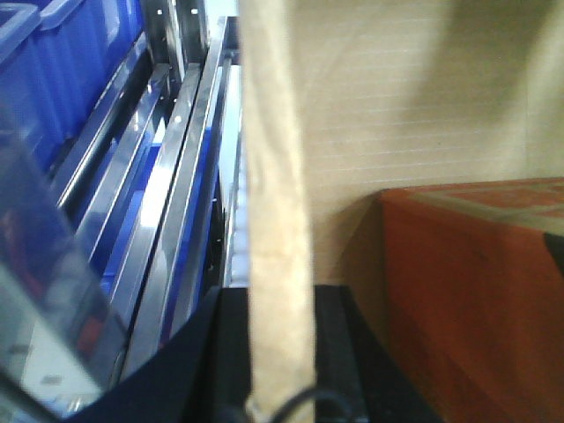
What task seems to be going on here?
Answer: The gripper seems to be handling or reaching for items in or near a box, though the exact task isn't clear.
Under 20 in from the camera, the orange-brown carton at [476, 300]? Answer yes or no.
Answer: yes
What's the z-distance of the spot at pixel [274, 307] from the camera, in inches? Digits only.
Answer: 3.0
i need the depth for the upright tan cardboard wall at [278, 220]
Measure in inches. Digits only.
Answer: 3.0
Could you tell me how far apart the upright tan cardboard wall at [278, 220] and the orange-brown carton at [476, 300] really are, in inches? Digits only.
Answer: 5.3
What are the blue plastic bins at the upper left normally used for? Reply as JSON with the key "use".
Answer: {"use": "storing and carrying items"}
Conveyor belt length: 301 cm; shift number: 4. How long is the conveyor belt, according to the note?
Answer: 301 cm
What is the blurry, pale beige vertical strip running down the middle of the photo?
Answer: It looks like a long, narrow strip or finger very close to the camera, probably part of the gripper, but it's too blurry to be certain.
